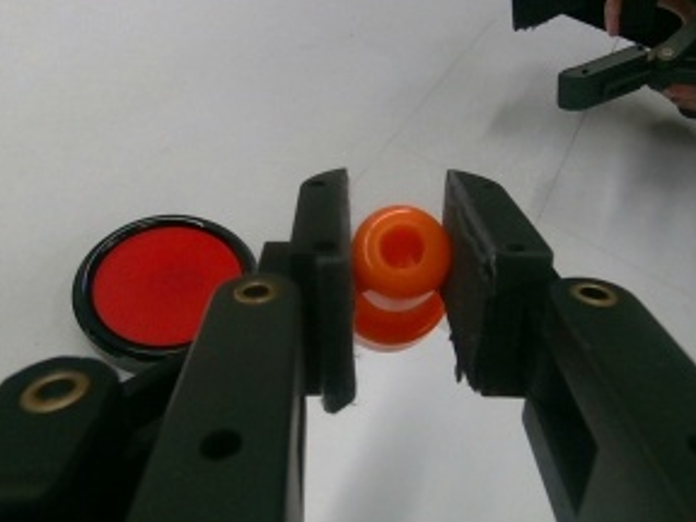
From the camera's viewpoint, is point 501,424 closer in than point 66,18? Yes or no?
Yes.
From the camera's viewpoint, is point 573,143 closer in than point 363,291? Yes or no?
No.
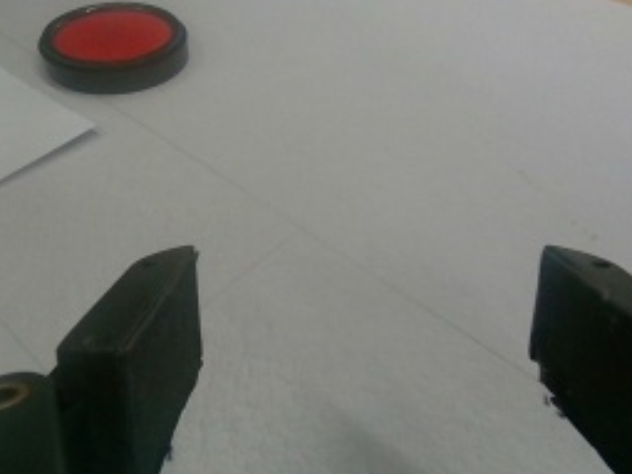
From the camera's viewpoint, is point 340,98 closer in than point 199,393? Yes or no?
No.
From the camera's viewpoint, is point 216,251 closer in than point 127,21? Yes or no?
Yes.
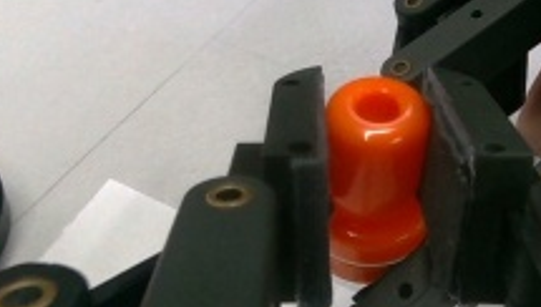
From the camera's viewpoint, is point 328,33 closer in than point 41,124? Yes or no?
No.
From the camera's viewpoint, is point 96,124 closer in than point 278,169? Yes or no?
No.
